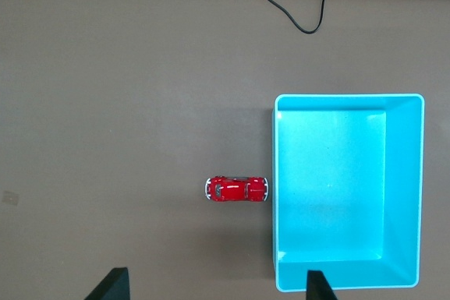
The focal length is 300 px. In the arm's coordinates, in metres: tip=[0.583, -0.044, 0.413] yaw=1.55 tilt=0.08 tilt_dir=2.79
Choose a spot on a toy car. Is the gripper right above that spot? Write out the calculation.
Toy car: pixel (221, 189)
Spot straight below the gripper: (227, 193)
Error right in the picture ≈ -0.009 m
Error up in the picture ≈ 0.007 m
Picture right, in the arm's axes = (cos(yaw), sin(yaw)) = (cos(1.55), sin(1.55)) = (0.021, 1.000)
Picture up, in the arm's axes = (-sin(yaw), cos(yaw)) = (-1.000, 0.021)
Move = error right × picture right + error up × picture up = -0.009 × (0.021, 1.000) + 0.007 × (-1.000, 0.021) = (-0.007, -0.009) m
Target = tip + move = (0.583, -0.044) + (-0.007, -0.009) = (0.576, -0.053) m
Length of the move = √((-0.007)² + (-0.009)²) = 0.011 m
Lined up (within 0.02 m)? 0.011 < 0.02, so yes
